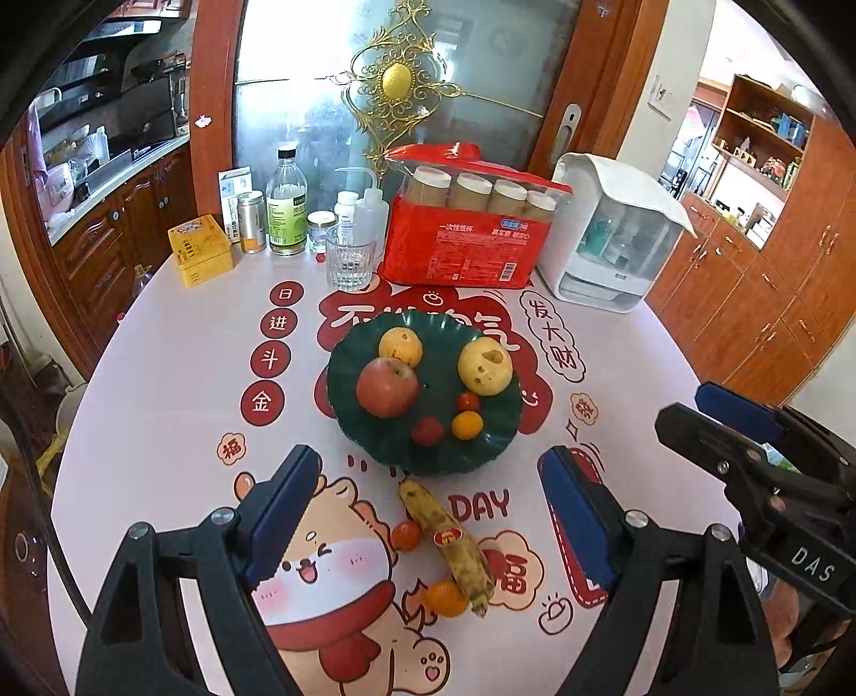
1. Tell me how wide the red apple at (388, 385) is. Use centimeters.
A gripper closing on the red apple at (388, 385) needs an opening of about 6.3 cm.
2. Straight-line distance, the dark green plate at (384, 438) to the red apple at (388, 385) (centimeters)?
Between the dark green plate at (384, 438) and the red apple at (388, 385), the distance is 6.0 cm.
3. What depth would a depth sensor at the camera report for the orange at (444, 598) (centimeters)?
The orange at (444, 598) appears at a camera distance of 22.7 cm.
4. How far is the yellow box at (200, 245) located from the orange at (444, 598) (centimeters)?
The distance separating the yellow box at (200, 245) and the orange at (444, 598) is roughly 61.9 cm.
